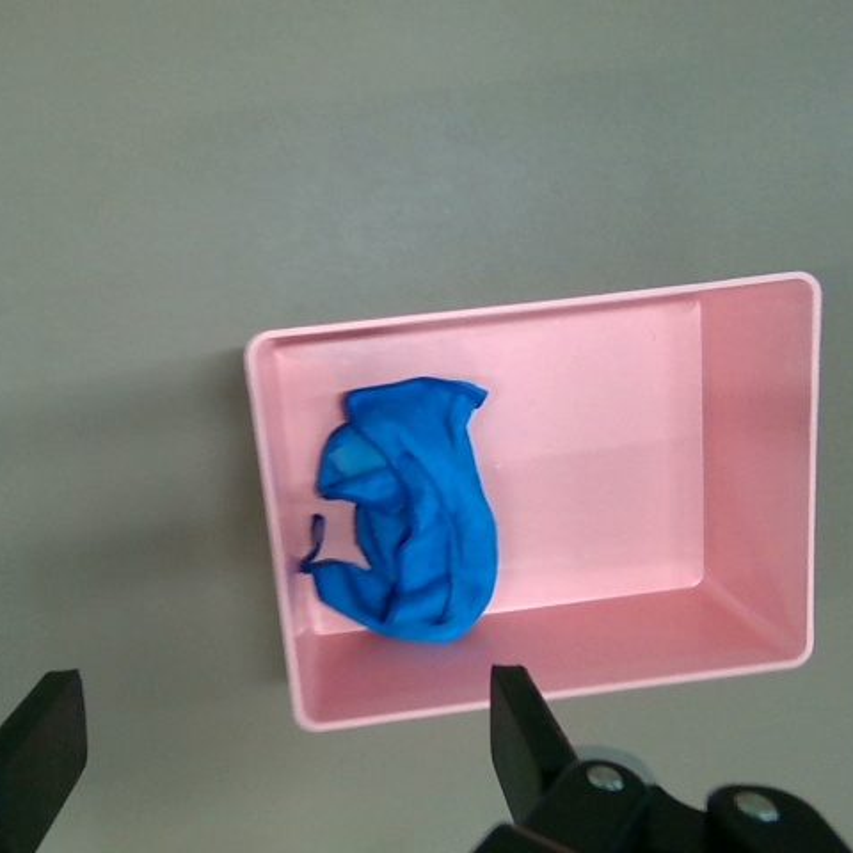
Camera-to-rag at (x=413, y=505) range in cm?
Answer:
46.2 centimetres.
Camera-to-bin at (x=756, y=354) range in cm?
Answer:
43.4 centimetres.
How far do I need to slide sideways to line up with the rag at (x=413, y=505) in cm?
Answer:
Right: 6.7 centimetres.
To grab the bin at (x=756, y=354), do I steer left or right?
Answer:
Right.
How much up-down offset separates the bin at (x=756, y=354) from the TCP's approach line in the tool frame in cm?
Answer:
Up: 7.5 centimetres.
